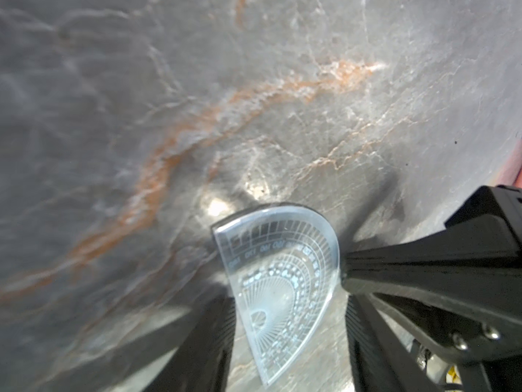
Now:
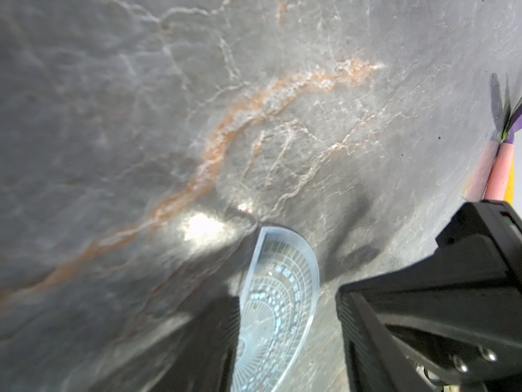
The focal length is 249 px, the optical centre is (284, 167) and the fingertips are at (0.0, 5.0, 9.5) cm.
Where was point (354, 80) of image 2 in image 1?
[343, 85]
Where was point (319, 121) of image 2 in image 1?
[296, 135]
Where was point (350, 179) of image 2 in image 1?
[337, 196]
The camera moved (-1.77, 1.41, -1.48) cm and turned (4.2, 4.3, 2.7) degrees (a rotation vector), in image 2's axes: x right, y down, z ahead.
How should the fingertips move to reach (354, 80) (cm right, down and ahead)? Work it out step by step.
In image 1: (343, 85)
Lens distortion: small
Corrected for the turn = (343, 85) rotated by (-4.2, -4.3, -2.7) degrees = (319, 104)
Disparity in x = 319 - 354 = -35 px
Pixels from centre = 319 - 284 = 35 px
Depth = (focal length × move right - pixels from centre × move ahead) / disparity = (249 × (-1.77) - 35 × (-1.48)) / (-35) = (-440.73 - (-51.8)) / (-35) = -388.93 / (-35) = 11.1 cm
Right of the camera ≈ 3.1 cm
Down from the camera ≈ -3.6 cm
Offset = (right, down, depth) - fingertips = (3.1, -3.6, 11.1) - (0.0, 5.0, 9.5) = (3.1, -8.6, 1.6) cm
Between the fingers? no
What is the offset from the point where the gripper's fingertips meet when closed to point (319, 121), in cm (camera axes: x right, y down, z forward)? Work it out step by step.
In image 1: (296, 135)
Lens distortion: small
Corrected for the turn = (296, 135) rotated by (-4.2, -4.3, -2.7) degrees = (276, 153)
Disparity in x = 276 - 319 = -43 px
Pixels from centre = 276 - 284 = -8 px
Depth = (focal length × move right - pixels from centre × move ahead) / disparity = (249 × (-1.77) - (-8) × (-1.48)) / (-43) = (-440.73 - 11.84) / (-43) = -452.57 / (-43) = 10.5 cm
Right of the camera = (x - centre x) × depth / focal length = (319 - 284) × 10.5 / 249 = 1.5 cm
Down from the camera = (y - centre y) × depth / focal length = (121 - 167) × 10.5 / 249 = -1.9 cm
Offset = (right, down, depth) - fingertips = (1.5, -1.9, 10.5) - (0.0, 5.0, 9.5) = (1.5, -6.9, 1.0) cm
Between the fingers? no
